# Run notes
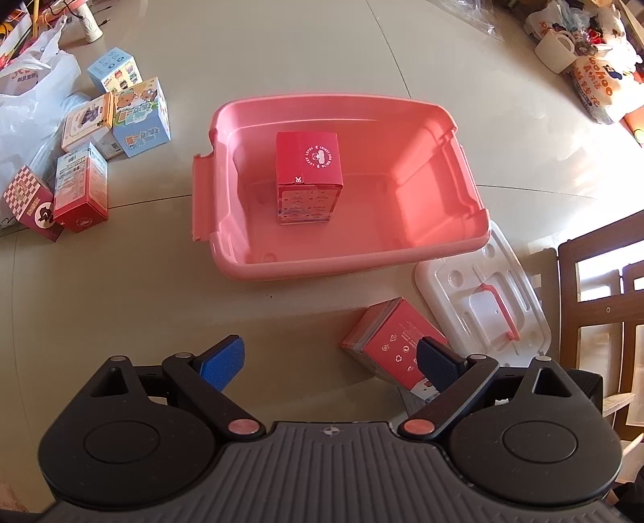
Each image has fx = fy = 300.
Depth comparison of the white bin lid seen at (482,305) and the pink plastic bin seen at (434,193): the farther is the white bin lid.
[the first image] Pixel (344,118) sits 318 mm from the camera.
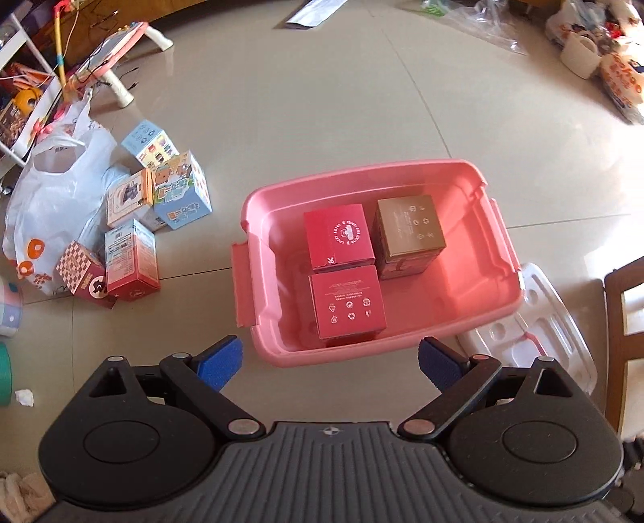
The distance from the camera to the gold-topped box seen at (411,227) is 332 mm.
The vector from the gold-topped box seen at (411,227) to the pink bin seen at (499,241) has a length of 103 mm.
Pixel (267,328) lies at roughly 278 mm from the camera.
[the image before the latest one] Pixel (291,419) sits 356 mm from the camera.
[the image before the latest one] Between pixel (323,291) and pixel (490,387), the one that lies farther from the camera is pixel (323,291).
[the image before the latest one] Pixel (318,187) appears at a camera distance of 310 mm.
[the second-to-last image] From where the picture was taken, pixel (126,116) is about 327 mm away.
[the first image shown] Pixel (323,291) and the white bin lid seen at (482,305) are 248 mm apart.
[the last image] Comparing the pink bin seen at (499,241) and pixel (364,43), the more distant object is pixel (364,43).
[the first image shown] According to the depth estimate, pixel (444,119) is 312 mm from the camera.
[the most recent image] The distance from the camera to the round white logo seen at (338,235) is 331 mm.
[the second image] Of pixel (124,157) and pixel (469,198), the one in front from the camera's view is pixel (469,198).
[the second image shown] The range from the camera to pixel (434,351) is 119 mm.
